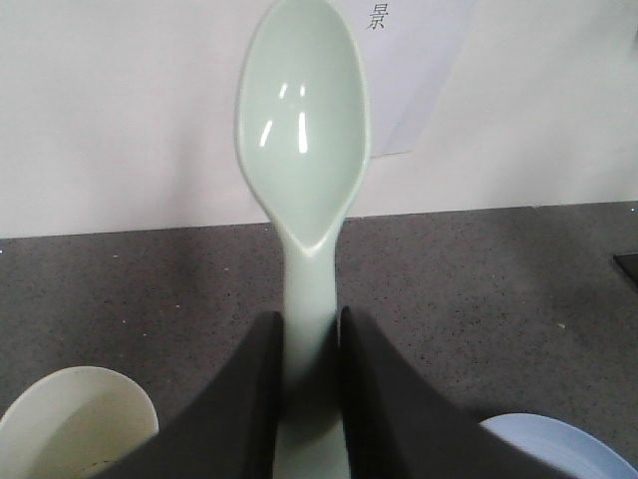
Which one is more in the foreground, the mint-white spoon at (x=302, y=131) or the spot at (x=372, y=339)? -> spot at (x=372, y=339)
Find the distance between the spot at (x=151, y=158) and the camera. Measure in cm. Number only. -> 49.7
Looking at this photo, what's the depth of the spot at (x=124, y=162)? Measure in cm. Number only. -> 49.2
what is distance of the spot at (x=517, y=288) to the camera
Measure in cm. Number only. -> 60.8
